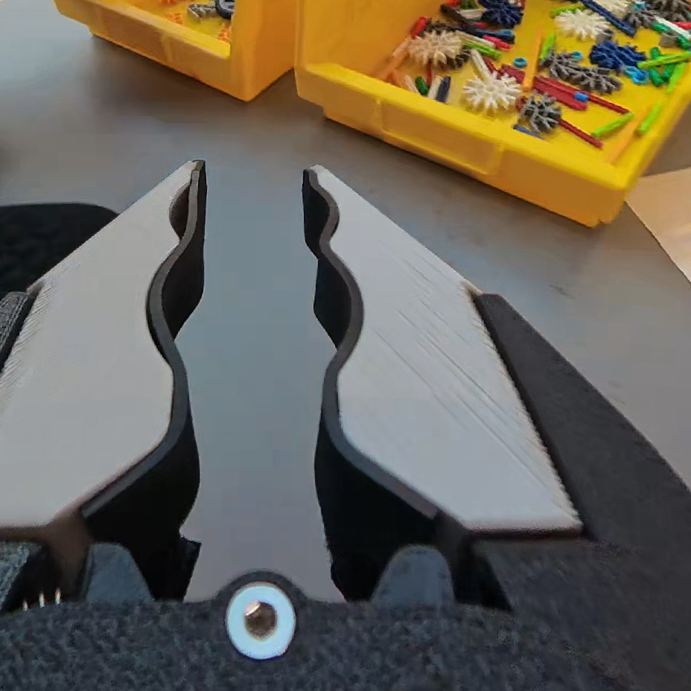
Q: Which is nearer to us in this shot, the point at <293, 417> or the point at <596, 140>?
A: the point at <293, 417>
Q: Camera distance of the point at <147, 205>, in inches?
A: 4.3 inches
Q: please estimate depth for the point at <453, 59>
Use inches.
A: 16.7 inches
Q: Guess how far the point at <309, 340> is from the lens. Use inches.
A: 12.4 inches
Q: How long would a straight line from the point at <293, 417> to the point at <625, 174> be, in inches?
A: 7.9 inches
Q: Which is at less depth: the point at <625, 174> or the point at <398, 295>?
A: the point at <398, 295>
